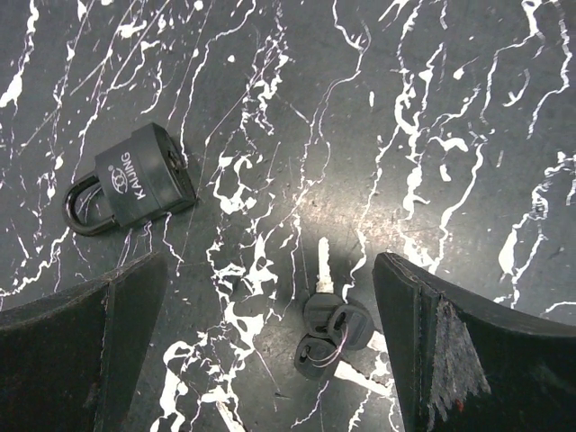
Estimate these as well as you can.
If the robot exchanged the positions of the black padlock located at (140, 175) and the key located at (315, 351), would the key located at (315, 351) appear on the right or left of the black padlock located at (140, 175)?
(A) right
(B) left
(B)

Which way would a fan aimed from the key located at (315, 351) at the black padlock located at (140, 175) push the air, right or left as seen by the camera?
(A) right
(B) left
(B)

